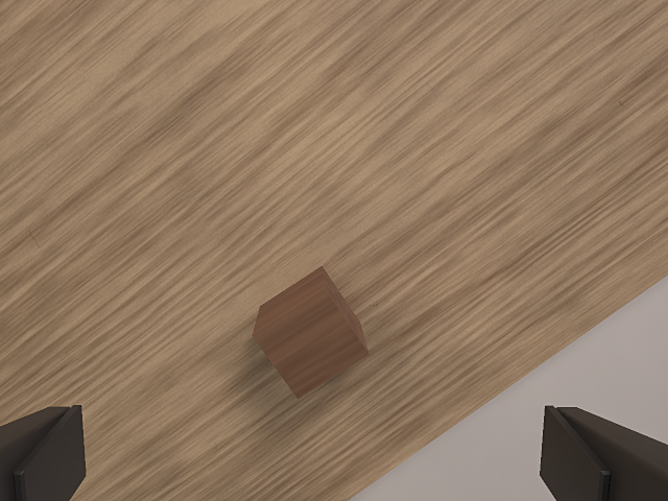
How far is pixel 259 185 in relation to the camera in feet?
0.84

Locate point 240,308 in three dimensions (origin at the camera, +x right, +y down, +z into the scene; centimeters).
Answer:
(-4.0, 2.5, 26.6)

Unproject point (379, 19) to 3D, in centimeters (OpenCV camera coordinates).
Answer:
(1.8, -9.1, 24.6)

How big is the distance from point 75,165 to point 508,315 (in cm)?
19.1

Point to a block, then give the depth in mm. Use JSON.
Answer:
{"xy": [309, 333], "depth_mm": 229}

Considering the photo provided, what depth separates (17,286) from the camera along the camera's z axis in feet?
0.85

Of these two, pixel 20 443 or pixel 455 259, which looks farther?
pixel 455 259

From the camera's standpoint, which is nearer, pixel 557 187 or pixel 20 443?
pixel 20 443

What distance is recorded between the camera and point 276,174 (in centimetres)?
25.6

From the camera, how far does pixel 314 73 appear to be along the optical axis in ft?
0.81

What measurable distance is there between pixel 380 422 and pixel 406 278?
6.6cm

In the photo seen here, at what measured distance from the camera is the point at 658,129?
259mm

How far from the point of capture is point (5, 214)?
254 mm

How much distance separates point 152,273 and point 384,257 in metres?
0.10

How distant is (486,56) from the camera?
25.0 cm

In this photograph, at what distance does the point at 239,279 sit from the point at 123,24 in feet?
0.36

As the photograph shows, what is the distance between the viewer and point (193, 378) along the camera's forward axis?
0.27 metres
